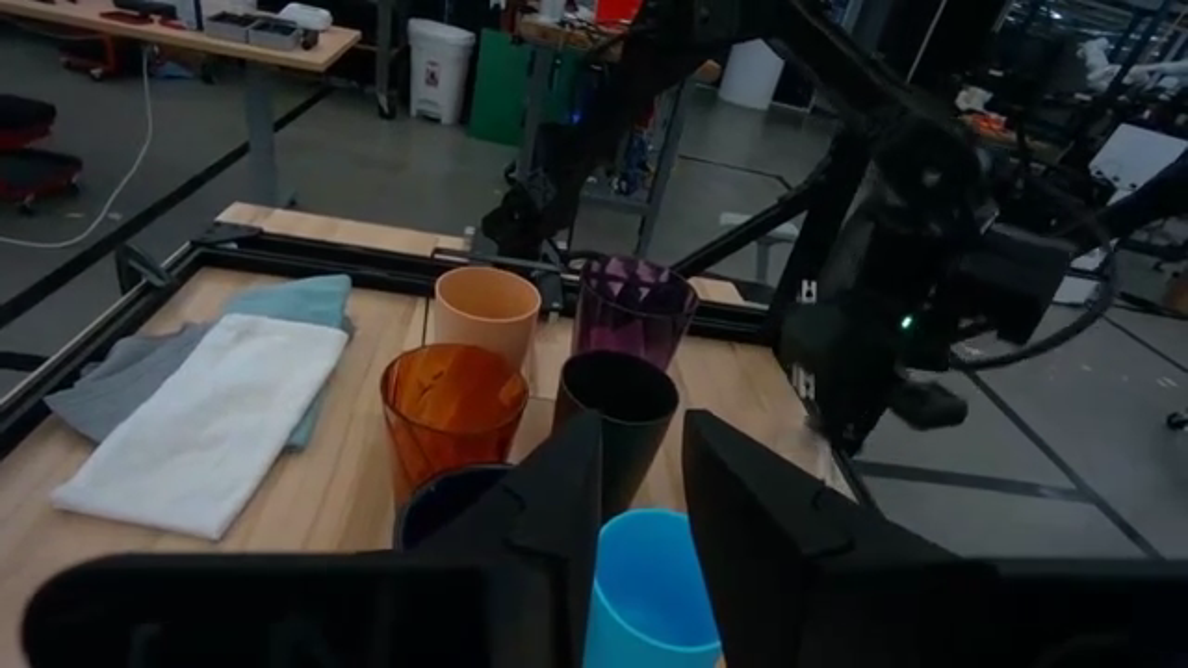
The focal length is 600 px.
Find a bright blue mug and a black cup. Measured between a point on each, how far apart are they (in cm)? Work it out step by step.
Bright blue mug: pixel (654, 594), depth ~ 36.3 cm
Black cup: pixel (448, 494), depth ~ 34.3 cm
Gap in the image plane ~ 13.7 cm
Depth gap = 36.3 - 34.3 = 2.0 cm
Distance = sqrt(gap in the image plane**2 + depth gap**2) = sqrt(13.7**2 + 2.0**2) = 13.8 cm
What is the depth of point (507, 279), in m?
0.476
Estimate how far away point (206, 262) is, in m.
0.690
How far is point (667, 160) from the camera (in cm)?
245.9
